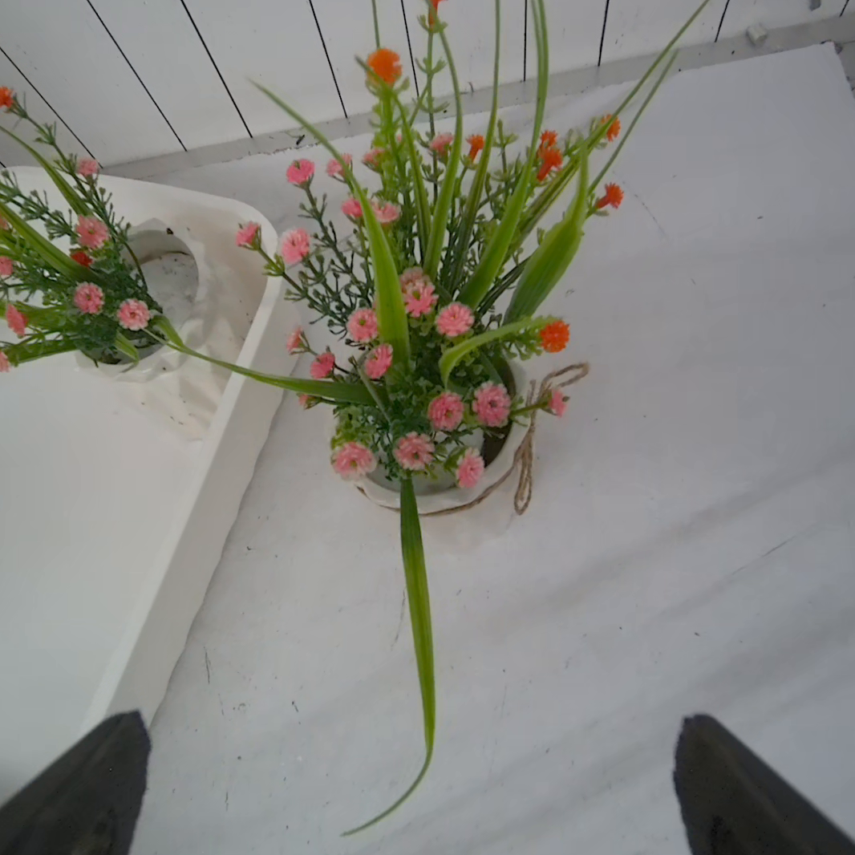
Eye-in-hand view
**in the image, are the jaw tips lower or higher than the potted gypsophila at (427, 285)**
lower

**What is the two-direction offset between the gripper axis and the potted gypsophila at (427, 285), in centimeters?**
right 0.4cm / up 5.5cm

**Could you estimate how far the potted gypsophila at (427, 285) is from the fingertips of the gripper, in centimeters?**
~11.0cm

